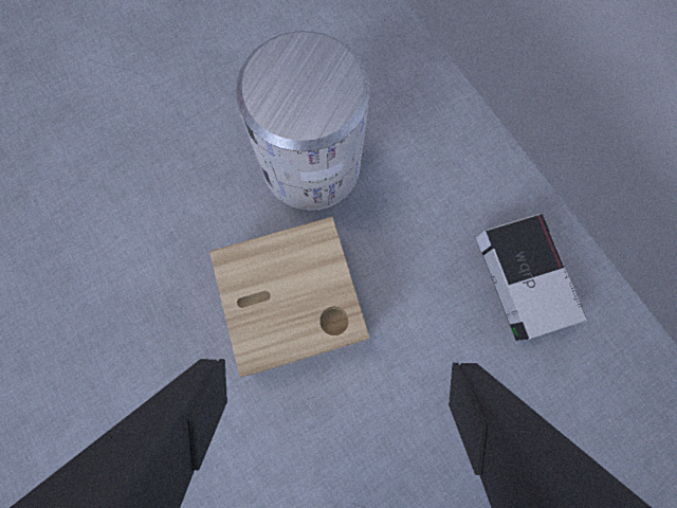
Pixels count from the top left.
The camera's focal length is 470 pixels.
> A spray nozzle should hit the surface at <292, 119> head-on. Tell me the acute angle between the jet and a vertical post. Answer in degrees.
0
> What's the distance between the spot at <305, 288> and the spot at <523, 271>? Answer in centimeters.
15
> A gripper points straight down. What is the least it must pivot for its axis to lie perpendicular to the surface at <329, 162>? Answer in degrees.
90
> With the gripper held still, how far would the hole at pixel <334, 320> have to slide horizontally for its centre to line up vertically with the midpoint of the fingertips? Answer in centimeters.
3
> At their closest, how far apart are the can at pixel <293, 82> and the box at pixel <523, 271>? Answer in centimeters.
10
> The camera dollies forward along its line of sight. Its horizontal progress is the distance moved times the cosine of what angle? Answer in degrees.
77
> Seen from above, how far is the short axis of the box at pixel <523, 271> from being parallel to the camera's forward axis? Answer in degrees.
73
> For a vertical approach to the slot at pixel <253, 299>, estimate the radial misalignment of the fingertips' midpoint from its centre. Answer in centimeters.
7
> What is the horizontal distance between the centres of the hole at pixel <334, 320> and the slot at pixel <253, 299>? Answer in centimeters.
5
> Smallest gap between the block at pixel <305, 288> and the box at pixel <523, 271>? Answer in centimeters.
10
